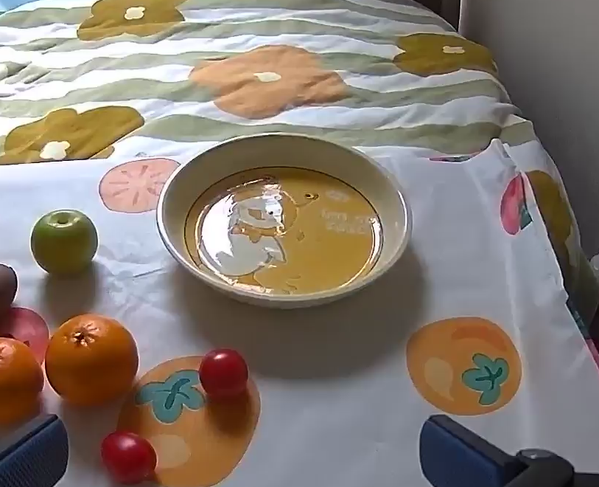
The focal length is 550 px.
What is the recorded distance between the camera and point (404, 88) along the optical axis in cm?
102.4

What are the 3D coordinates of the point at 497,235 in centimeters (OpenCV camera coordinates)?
(17.9, -0.9, 47.4)

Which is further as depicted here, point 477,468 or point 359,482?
point 359,482

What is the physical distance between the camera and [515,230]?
0.460 meters

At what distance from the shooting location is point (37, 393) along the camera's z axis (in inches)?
12.54

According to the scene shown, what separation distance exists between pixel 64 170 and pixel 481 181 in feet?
1.365

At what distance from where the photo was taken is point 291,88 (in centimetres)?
99.5

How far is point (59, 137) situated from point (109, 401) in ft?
2.243

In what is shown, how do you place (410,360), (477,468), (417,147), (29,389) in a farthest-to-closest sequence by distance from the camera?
1. (417,147)
2. (410,360)
3. (29,389)
4. (477,468)

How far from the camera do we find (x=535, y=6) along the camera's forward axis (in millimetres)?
1128

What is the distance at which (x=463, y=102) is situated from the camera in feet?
3.134

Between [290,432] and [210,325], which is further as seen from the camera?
[210,325]

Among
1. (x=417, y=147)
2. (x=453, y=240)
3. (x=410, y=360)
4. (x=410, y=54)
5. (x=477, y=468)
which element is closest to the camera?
(x=477, y=468)

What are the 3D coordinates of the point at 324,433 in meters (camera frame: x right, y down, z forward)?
(0.018, 0.120, 0.336)

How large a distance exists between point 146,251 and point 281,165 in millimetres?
152

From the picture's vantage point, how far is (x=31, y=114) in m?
0.942

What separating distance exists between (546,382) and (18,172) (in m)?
0.518

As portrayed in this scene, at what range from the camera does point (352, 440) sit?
0.335 m

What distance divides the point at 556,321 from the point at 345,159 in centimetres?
23.9

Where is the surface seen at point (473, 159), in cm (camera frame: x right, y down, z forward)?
(18.1, -8.8, 54.9)

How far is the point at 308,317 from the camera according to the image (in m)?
0.401

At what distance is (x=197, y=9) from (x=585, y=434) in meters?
1.233
